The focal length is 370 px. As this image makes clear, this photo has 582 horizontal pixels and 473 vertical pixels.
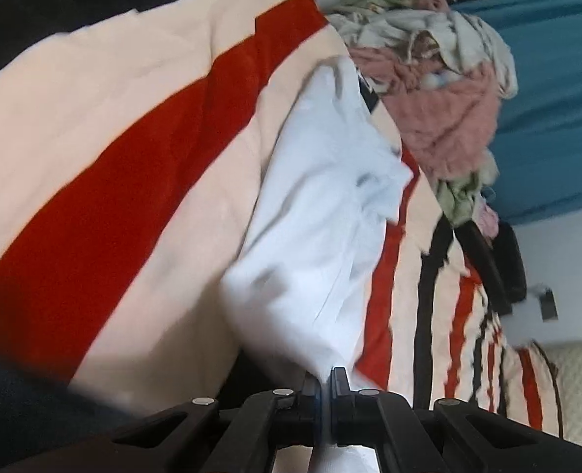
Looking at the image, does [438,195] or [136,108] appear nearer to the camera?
[136,108]

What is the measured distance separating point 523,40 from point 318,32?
1358 mm

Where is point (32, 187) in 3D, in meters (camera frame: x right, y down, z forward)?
(-0.181, -0.041, 0.206)

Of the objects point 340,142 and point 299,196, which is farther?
point 340,142

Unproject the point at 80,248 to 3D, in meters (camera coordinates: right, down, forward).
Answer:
(-0.151, 0.003, 0.229)

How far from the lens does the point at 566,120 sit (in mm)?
1487

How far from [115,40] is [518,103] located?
191.6 cm

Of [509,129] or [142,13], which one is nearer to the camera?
[142,13]

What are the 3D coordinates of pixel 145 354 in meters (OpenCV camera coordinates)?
(-0.112, 0.085, 0.250)

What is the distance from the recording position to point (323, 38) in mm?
643

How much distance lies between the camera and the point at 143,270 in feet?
0.875

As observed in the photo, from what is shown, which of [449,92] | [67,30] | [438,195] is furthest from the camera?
[438,195]

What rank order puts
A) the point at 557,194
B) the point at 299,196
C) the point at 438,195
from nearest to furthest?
the point at 299,196 < the point at 438,195 < the point at 557,194

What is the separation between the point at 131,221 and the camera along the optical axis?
0.875ft

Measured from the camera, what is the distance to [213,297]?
0.310m

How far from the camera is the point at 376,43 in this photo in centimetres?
120.2

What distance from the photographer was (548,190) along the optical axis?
5.941 feet

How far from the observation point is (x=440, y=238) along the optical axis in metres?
0.853

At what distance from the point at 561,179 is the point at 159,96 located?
2.235 meters

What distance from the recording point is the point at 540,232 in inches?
74.76

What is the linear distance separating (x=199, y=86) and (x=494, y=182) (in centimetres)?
203.9

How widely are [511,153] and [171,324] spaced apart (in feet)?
6.777

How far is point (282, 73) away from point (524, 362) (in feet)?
4.742
